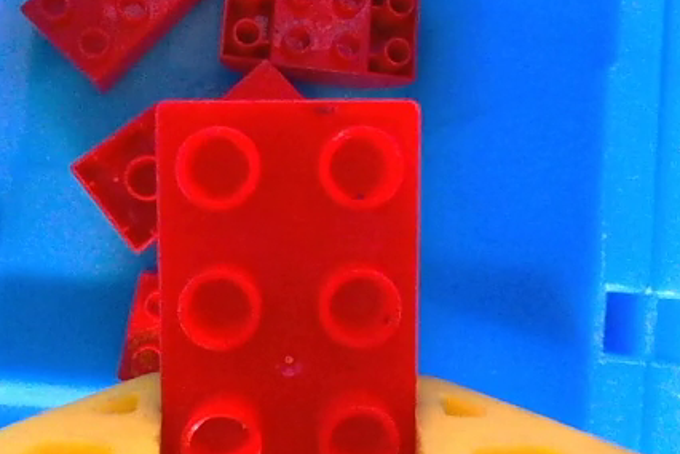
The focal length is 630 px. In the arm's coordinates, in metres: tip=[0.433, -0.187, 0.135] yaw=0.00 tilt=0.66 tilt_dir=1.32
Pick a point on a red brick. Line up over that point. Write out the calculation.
Red brick: pixel (289, 302)
Going straight down, the gripper lands at: (288, 370)
Gap right in the image ≈ -0.004 m
Gap up in the image ≈ 0.012 m
Image right, in the arm's axes = (cos(yaw), sin(yaw)) = (cos(0.00), sin(0.00)) = (1.000, 0.000)
Image up, in the arm's axes = (-sin(yaw), cos(yaw)) = (0.000, 1.000)
Move = gap right × image right + gap up × image up = -0.004 × (1.000, 0.000) + 0.012 × (0.000, 1.000) = (-0.004, 0.012) m
Goal = tip + move = (0.433, -0.187) + (-0.004, 0.012) = (0.429, -0.175) m
Distance to move = √((-0.004)² + 0.012²) = 0.013 m
Lined up before the move (within 0.02 m)? 0.013 < 0.02, so yes
